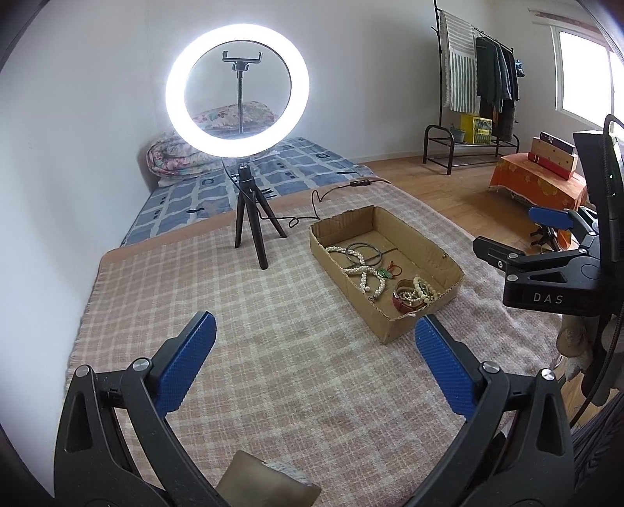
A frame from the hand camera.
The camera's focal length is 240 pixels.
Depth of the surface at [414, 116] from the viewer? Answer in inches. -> The camera is 74.4 inches from the surface at [414, 116].
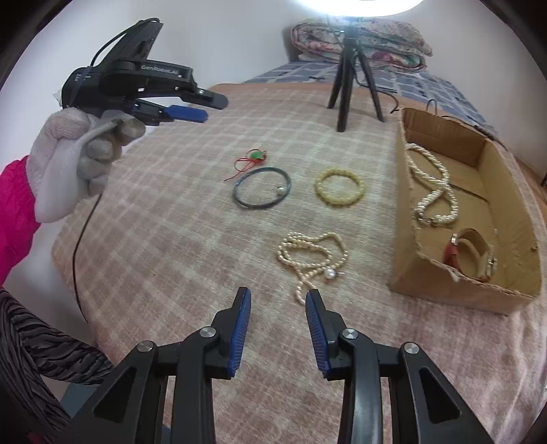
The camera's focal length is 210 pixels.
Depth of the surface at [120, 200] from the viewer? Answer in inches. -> The camera is 11.8 inches from the surface at [120, 200].
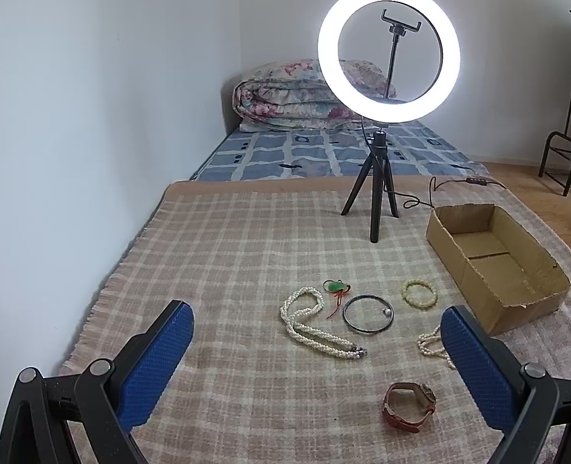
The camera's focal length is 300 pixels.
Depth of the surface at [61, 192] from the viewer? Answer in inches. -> The camera is 14.3 inches from the surface at [61, 192].
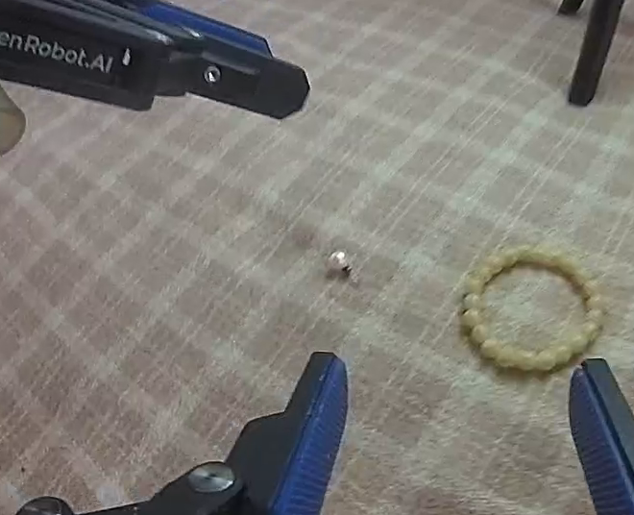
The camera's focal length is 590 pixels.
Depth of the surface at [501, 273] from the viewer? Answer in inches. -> The camera is 9.7 inches from the surface at [501, 273].
